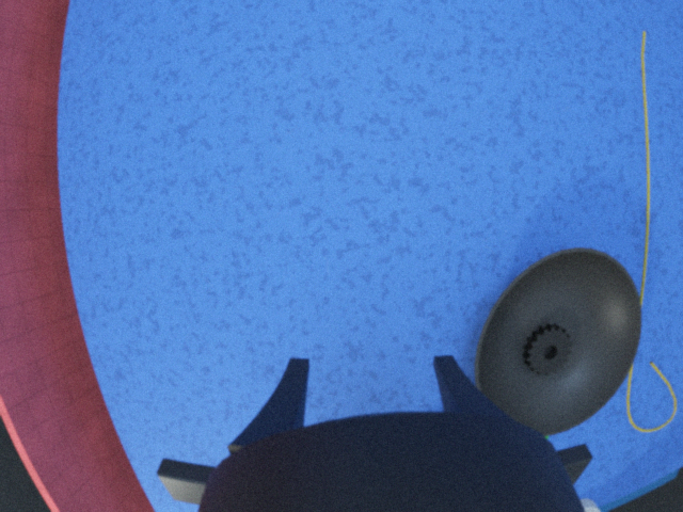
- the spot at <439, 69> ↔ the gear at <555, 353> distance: 25.2 cm
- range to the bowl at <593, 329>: 25.6 cm
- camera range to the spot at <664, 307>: 25.3 cm
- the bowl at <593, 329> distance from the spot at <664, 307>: 10.6 cm
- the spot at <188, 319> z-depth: 28.9 cm
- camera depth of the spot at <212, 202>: 27.4 cm
